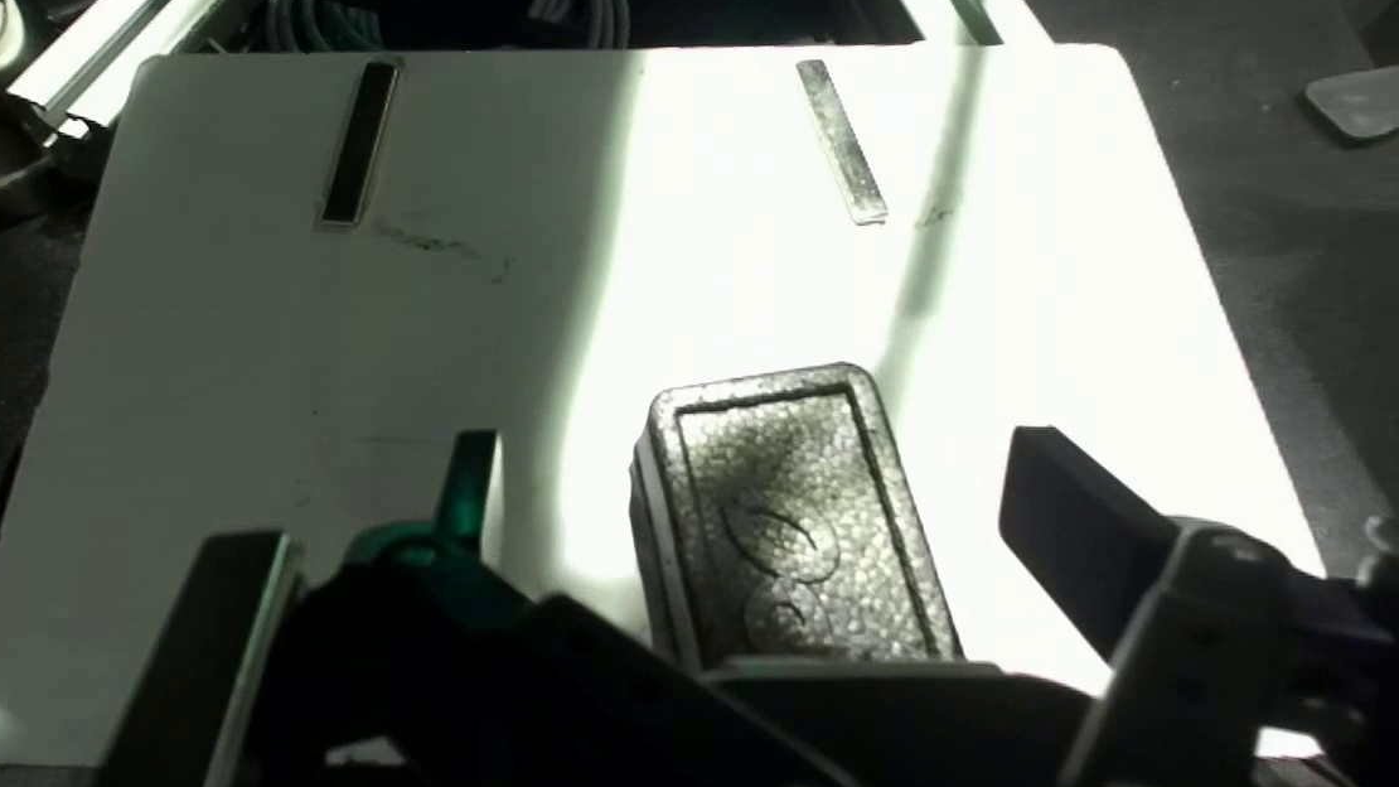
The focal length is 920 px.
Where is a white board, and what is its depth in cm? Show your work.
Position in the image: (227, 328)
Opposite edges: (35, 417), (1231, 329)
Span in pixels = √((1231 − 35)² + (417 − 329)²) = 1199 px
Actual span ≈ 30.1 cm
Distance = focal length × actual span / span in pixels = 920 × 30.1 / 1199 = 23.1 cm
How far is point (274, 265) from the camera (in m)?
0.249
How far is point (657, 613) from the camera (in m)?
0.188
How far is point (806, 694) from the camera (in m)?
0.093
